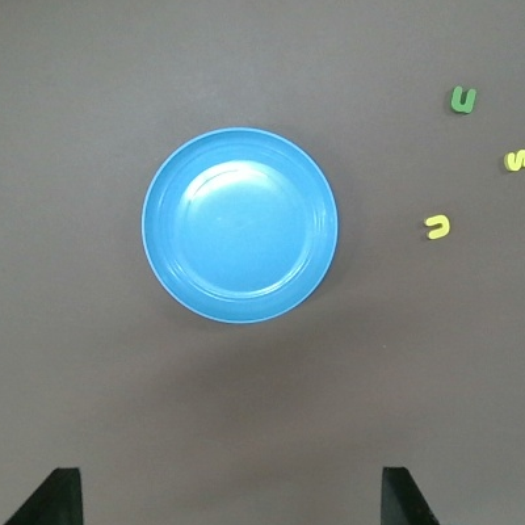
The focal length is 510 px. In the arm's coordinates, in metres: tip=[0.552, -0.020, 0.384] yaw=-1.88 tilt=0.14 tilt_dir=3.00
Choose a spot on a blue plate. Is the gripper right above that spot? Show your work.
Blue plate: at (239, 215)
Going straight down, the gripper lands at: (246, 264)
Error right in the image ≈ -0.006 m
Error up in the image ≈ 0.052 m
Image right, in the arm's axes = (cos(yaw), sin(yaw)) = (cos(-1.88), sin(-1.88)) = (-0.304, -0.953)
Image up, in the arm's axes = (-sin(yaw), cos(yaw)) = (0.953, -0.304)
Move = error right · image right + error up · image up = -0.006 · (-0.304, -0.953) + 0.052 · (0.953, -0.304) = (0.051, -0.010) m
New position = tip + move = (0.552, -0.020) + (0.051, -0.010) = (0.603, -0.030) m
Length of the move = √(0.051² + (-0.010)²) = 0.052 m
Lined up (within 0.02 m)? 0.052 ≥ 0.02, so no
